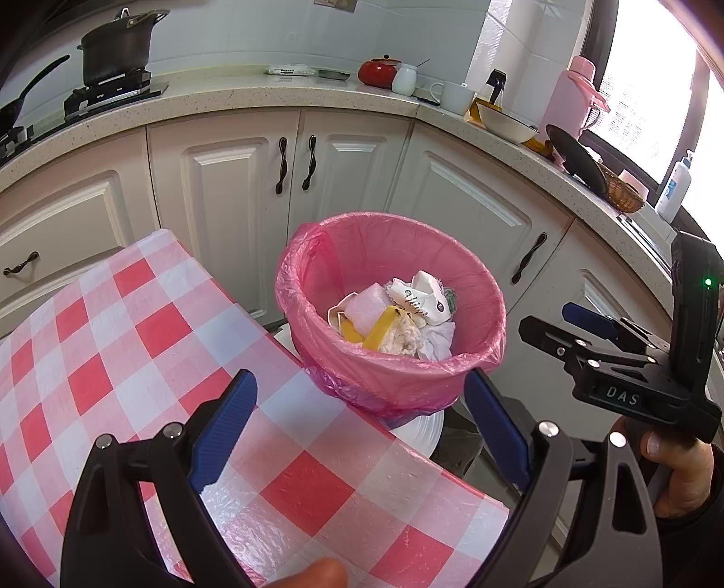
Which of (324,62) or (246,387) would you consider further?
(324,62)

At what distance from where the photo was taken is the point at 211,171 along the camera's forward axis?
1.425ft

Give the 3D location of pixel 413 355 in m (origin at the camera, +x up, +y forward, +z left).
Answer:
(-0.065, 0.307, -0.059)

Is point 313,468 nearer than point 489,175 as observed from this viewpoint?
Yes

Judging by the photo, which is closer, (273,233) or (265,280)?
(273,233)

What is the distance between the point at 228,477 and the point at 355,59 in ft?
4.369

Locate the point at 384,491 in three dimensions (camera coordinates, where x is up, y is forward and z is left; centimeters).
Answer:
(-16.6, 19.6, -2.1)

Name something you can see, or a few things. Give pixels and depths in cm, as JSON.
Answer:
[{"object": "bin liner", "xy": [398, 253], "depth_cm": 39.4}, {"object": "tablecloth", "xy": [149, 343], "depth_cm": 23.2}]

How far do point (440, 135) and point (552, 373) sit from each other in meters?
0.596

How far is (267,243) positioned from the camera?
64.7cm

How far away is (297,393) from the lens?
244 millimetres

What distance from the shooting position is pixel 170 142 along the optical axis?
1.121ft

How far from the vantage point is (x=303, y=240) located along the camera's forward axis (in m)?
0.273

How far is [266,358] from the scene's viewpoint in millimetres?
261

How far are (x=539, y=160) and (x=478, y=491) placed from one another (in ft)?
1.785

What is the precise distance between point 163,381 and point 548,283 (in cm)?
62.2

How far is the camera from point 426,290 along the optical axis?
333 mm

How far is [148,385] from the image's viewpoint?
0.669 feet
